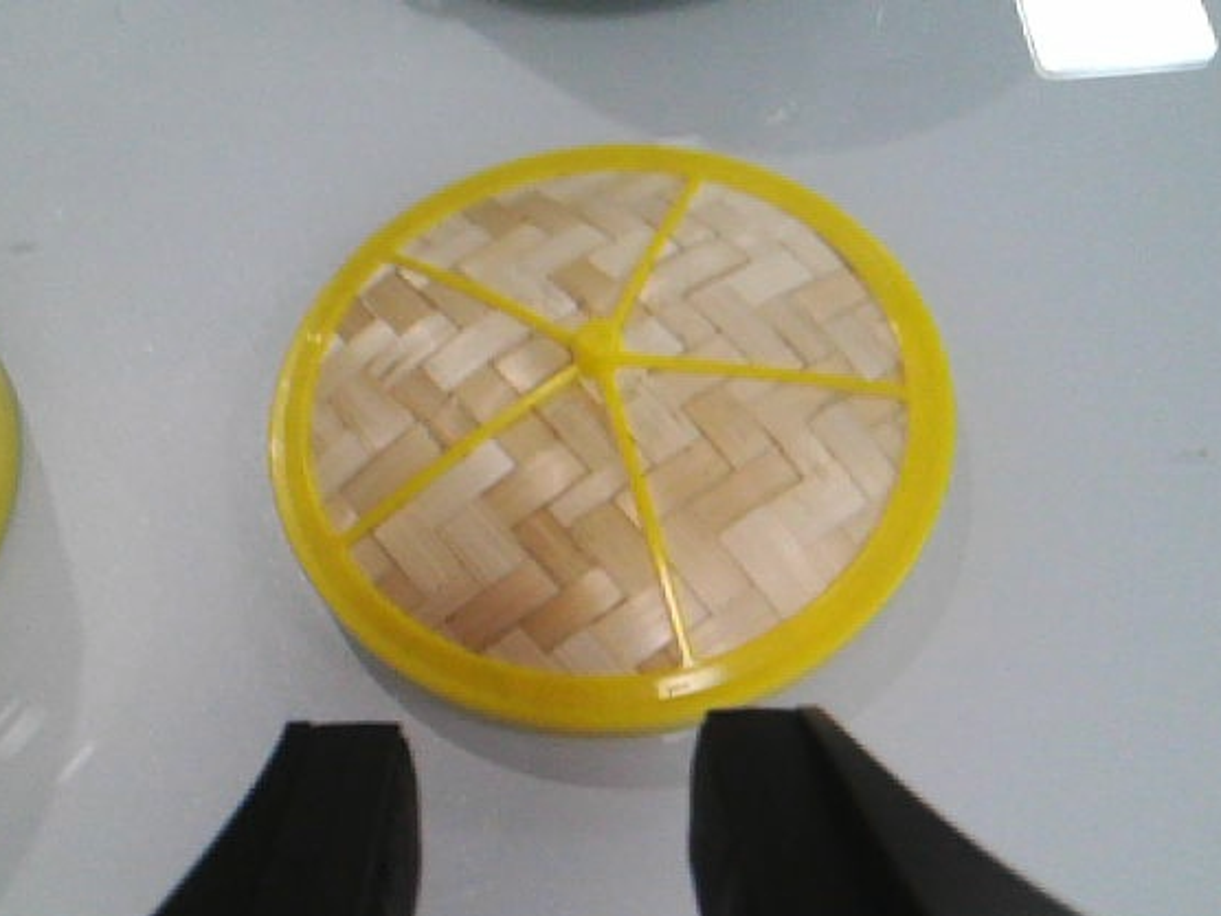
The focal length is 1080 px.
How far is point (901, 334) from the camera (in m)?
0.352
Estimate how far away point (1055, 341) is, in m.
0.371
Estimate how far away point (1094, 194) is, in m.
0.396
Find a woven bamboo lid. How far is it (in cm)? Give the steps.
Pixel: (611, 422)
Opposite edges: (273, 439), (949, 439)
Size in pixels = 949 − 273 = 676 px
Real size ≈ 21.6 cm
Depth = focal length × real size ÷ size in pixels = 1080 × 21.6 ÷ 676 = 34.5 cm
